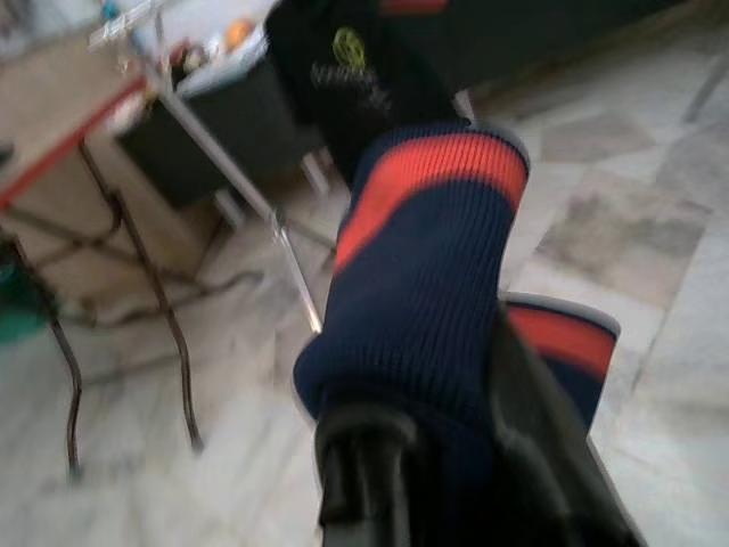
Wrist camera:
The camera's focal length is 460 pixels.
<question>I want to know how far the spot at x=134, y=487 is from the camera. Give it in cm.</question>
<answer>approx. 109.5 cm</answer>
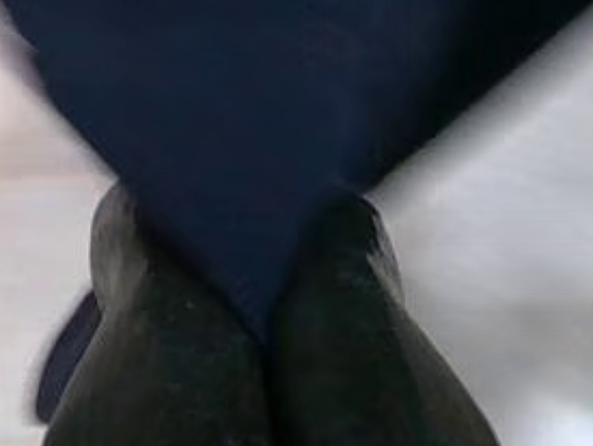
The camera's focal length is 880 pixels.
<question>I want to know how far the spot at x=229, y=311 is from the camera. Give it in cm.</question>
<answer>approx. 6.6 cm</answer>
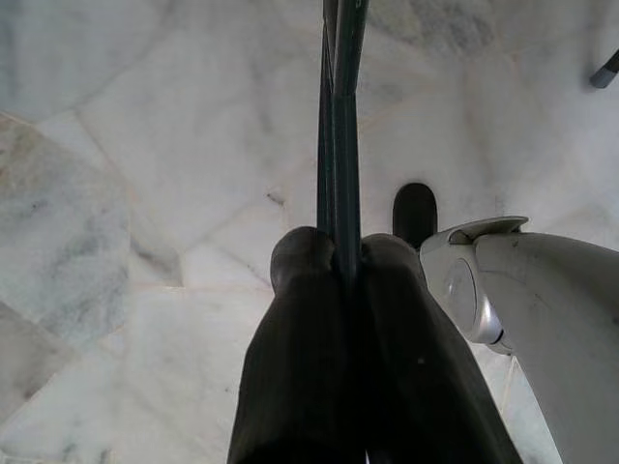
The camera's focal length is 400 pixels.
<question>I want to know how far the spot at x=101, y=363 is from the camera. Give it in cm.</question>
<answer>approx. 71.7 cm</answer>
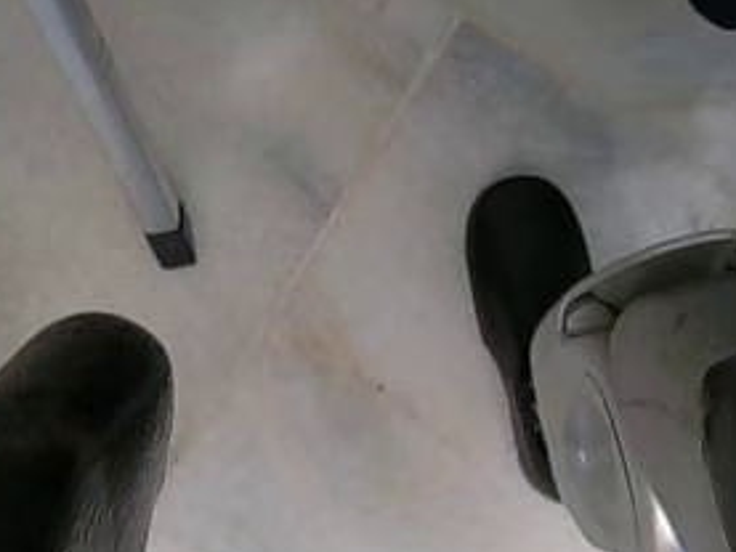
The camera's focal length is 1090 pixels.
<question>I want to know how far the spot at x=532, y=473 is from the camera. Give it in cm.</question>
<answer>approx. 62.6 cm</answer>
